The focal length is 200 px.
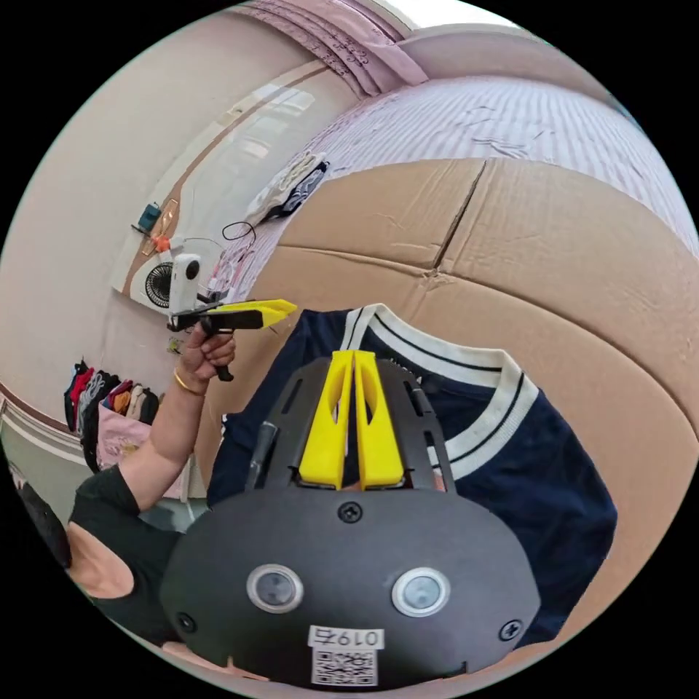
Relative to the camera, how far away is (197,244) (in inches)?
48.41

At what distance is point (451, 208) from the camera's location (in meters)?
0.345

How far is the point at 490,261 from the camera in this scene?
0.277 m

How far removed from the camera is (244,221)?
119.9 cm

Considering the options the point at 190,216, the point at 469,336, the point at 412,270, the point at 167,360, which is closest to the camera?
the point at 469,336

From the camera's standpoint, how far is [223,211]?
1.238m

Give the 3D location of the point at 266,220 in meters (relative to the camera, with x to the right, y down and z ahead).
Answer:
(-0.573, -0.897, 1.140)

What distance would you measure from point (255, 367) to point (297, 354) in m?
0.251

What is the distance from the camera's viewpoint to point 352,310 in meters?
0.397

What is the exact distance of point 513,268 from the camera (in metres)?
0.250

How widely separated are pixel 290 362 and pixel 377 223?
417 millimetres

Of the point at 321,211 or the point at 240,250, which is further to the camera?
the point at 240,250

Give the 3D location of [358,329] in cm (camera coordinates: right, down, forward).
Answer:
(1.5, -4.5, 38.2)

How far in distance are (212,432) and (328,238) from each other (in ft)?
2.995

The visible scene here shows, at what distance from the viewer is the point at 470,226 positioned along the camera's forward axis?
0.311 m

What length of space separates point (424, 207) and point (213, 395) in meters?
1.070

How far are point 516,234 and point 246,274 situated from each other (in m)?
1.183

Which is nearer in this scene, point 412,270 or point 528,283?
point 528,283

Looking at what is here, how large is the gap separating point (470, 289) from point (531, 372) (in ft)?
0.532

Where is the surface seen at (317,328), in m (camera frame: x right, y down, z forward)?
(-0.076, -0.058, 0.462)

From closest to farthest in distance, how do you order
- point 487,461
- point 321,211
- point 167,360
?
point 487,461
point 321,211
point 167,360

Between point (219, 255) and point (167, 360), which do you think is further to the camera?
point (167, 360)

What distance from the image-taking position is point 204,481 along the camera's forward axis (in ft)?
2.423
